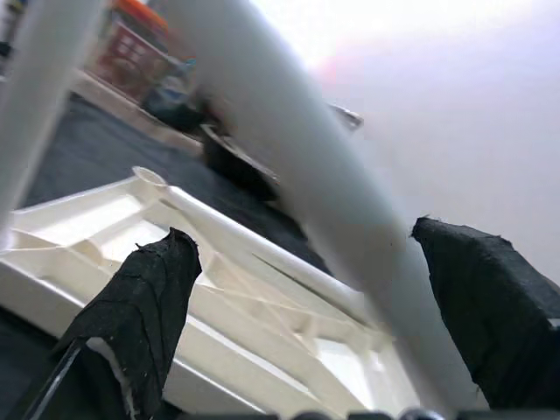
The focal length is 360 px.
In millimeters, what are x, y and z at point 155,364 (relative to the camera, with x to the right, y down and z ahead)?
(-27, 32, 74)

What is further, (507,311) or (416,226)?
(416,226)

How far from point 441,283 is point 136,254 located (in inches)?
2.95

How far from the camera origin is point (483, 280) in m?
0.073

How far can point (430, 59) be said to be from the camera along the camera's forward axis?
819 millimetres

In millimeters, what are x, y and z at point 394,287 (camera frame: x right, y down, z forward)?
(32, 21, 100)

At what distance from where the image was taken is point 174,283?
0.086 m

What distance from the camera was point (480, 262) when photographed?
7.3 centimetres

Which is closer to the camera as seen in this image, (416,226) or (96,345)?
(96,345)

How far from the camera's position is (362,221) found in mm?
100

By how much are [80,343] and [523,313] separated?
77 millimetres

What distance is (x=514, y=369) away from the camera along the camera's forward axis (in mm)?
65

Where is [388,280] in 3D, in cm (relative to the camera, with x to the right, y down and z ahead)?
(3.0, 1.9, 10.0)

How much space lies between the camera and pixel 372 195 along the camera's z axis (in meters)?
0.100

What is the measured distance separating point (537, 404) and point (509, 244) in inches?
1.20

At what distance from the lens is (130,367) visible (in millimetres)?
65

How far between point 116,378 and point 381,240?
7.2 centimetres

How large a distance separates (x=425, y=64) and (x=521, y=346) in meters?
0.894

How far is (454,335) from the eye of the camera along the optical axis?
8.4 cm

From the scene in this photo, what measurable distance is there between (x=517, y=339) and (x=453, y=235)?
0.027m
